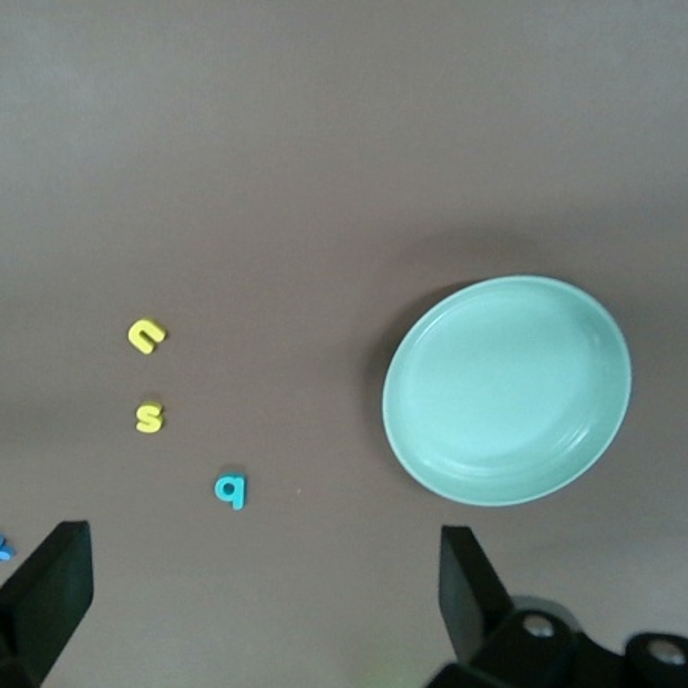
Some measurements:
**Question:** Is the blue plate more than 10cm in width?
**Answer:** yes

